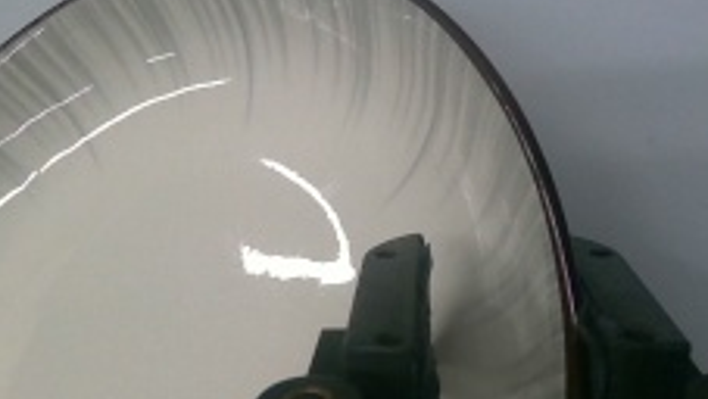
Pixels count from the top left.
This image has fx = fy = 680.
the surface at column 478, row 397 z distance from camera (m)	0.093
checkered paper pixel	Not visible.
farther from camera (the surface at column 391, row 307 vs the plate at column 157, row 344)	plate at column 157, row 344
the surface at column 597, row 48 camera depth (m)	0.128
